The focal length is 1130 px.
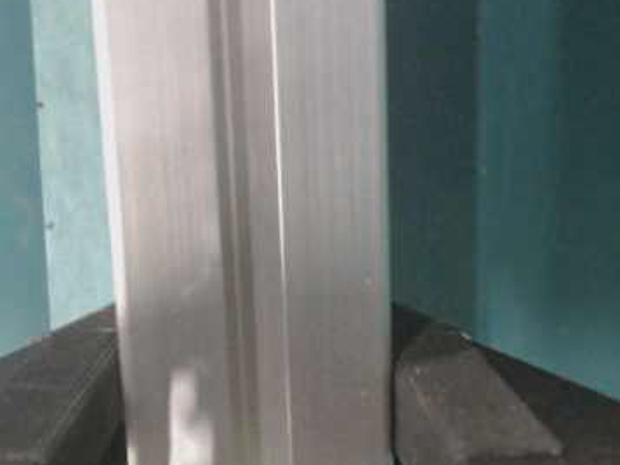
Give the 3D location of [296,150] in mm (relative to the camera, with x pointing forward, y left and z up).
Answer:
(111, 1, 8)

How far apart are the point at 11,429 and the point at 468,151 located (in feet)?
0.317

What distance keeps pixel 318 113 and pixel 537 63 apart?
0.066 meters

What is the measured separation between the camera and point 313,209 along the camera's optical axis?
112 mm

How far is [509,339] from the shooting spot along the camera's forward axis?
17.9cm

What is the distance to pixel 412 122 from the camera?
0.169 m

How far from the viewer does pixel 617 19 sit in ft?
0.546

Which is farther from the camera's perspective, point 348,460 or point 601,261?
point 601,261

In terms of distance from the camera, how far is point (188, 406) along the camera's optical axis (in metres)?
0.114

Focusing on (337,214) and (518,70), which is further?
(518,70)

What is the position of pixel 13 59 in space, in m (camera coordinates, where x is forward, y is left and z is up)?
(0.163, 0.043, 0.025)

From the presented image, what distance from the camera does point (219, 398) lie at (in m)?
0.114

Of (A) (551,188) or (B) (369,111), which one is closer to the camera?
(B) (369,111)

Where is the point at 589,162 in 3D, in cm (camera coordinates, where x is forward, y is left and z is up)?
(17.2, -4.2, 1.0)

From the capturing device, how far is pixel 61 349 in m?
0.115

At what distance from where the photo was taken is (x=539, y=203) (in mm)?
173

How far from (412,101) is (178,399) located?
7.1cm

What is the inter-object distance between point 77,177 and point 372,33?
0.190 feet

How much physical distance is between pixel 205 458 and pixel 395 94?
72 millimetres

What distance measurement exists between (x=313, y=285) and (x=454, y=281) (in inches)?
2.61

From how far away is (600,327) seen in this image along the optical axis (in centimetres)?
17.9
